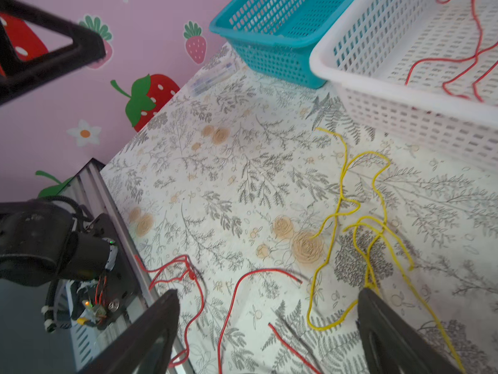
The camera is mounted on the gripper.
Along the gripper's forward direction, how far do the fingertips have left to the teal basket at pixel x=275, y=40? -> 27.7 cm
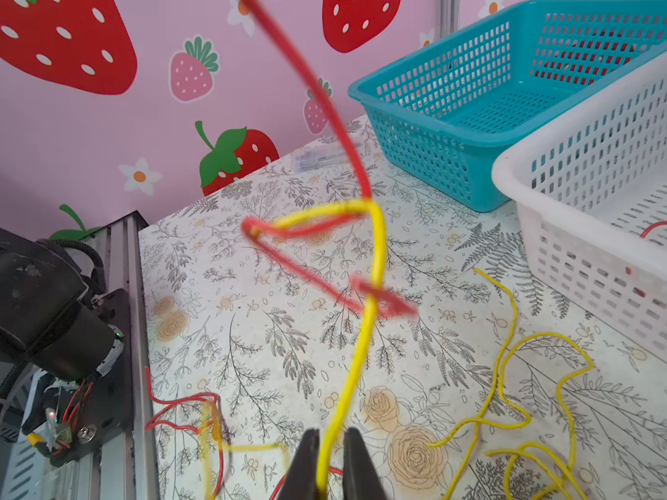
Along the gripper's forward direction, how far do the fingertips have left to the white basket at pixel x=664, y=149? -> 26.7 cm
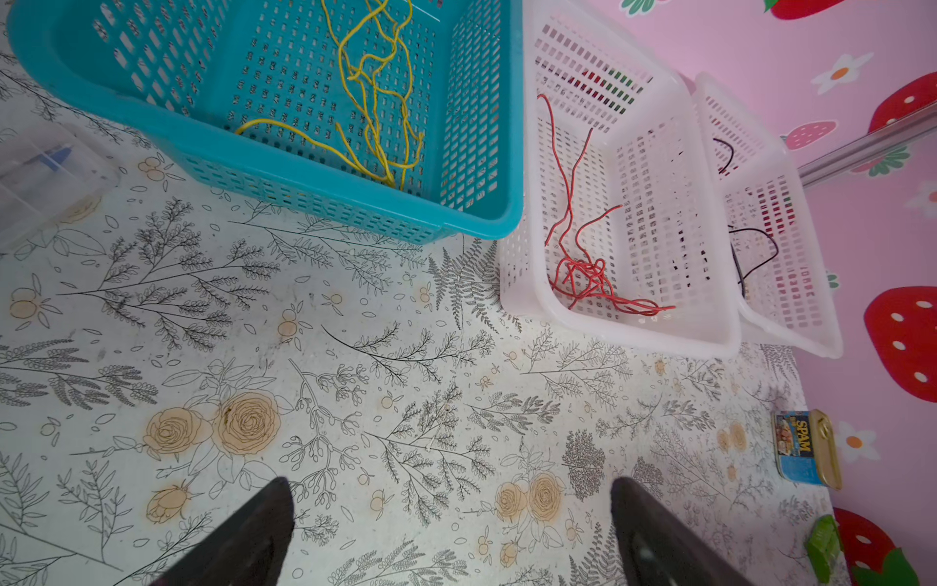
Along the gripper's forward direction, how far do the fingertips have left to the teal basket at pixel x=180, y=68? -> 21.2 cm
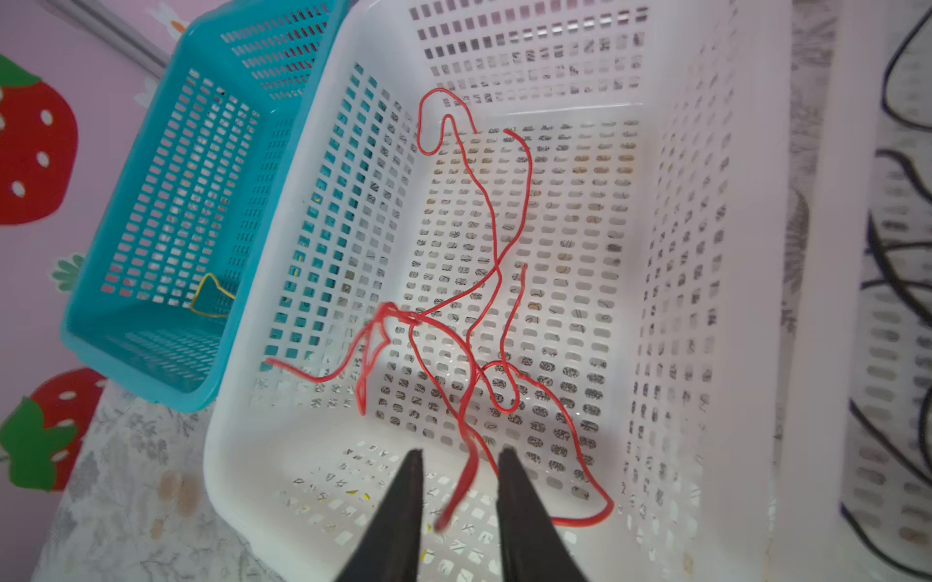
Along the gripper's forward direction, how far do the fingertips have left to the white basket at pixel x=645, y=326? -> 9.9 cm
